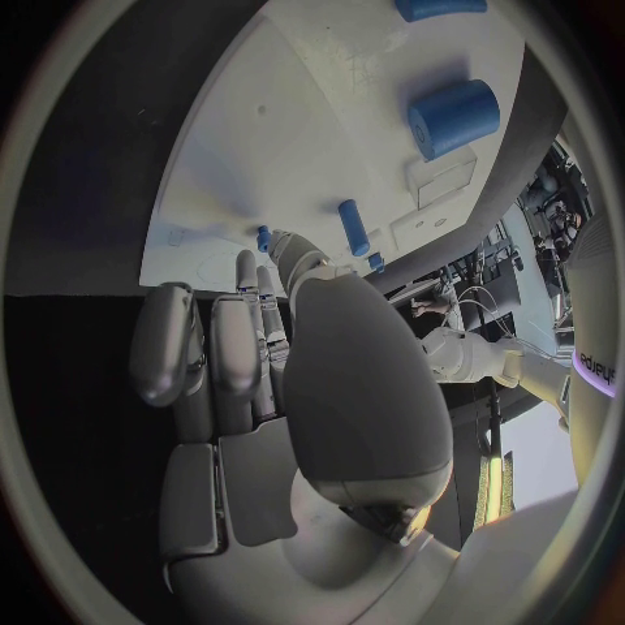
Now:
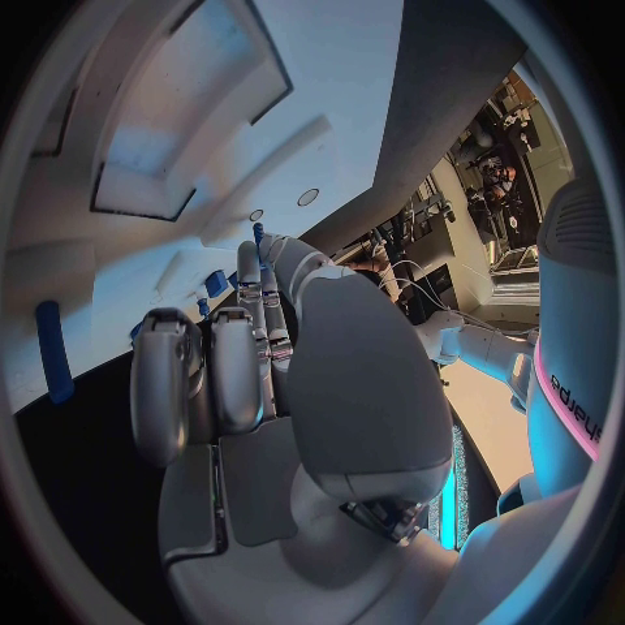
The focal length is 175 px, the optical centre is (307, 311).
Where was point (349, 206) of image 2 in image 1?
[448, 235]
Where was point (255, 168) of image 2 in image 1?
[433, 201]
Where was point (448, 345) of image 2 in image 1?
[510, 367]
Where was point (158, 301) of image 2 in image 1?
[336, 258]
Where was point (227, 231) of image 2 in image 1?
[405, 227]
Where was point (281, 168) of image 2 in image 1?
[441, 204]
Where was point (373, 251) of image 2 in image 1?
[442, 290]
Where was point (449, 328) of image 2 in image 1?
[512, 351]
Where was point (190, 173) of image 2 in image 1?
[432, 196]
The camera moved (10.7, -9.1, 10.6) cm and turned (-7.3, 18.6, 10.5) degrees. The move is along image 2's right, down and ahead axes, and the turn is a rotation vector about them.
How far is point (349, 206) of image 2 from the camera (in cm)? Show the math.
Match in image 1: (448, 235)
Lens distortion: too large to triangulate
Estimated depth ≈ 26.3 cm
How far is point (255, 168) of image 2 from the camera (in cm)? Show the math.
Match in image 1: (433, 201)
Lens distortion: too large to triangulate
Estimated depth ≈ 9.0 cm
